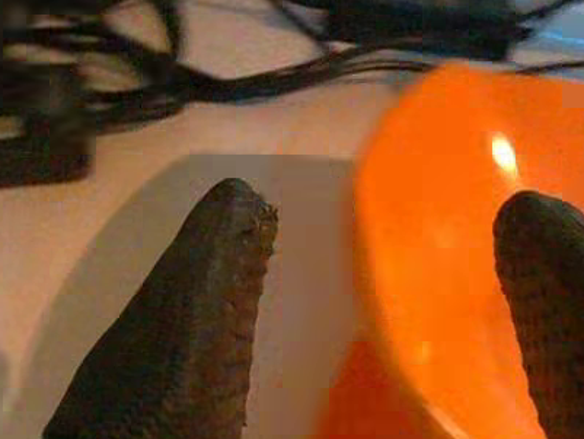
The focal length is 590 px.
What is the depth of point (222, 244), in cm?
7.9
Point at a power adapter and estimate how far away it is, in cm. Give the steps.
Position in the image: (450, 21)
Opposite edges: (324, 5), (525, 30)
Apparent size = √((525 − 324)² + (30 − 5)²) = 203 px
Actual size ≈ 14.4 cm
Distance from the camera = focal length × actual size ÷ apparent size = 590 × 14.4 ÷ 203 = 41.9 cm
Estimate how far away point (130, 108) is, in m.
0.31
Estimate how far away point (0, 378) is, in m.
0.18
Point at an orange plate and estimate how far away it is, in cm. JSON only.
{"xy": [479, 152], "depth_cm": 22.3}
